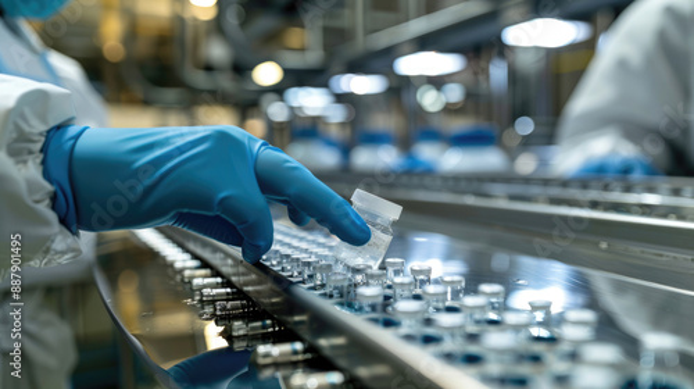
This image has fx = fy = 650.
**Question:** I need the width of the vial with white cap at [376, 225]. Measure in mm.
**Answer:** 30 mm

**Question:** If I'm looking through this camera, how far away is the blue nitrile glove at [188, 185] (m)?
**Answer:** 0.420 m

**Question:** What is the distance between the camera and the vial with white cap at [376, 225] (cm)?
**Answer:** 40.3 cm

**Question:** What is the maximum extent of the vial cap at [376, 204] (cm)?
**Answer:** 3.2 cm

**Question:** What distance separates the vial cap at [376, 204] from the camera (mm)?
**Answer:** 398 mm

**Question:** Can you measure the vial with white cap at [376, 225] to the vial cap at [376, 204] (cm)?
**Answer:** 1.4 cm

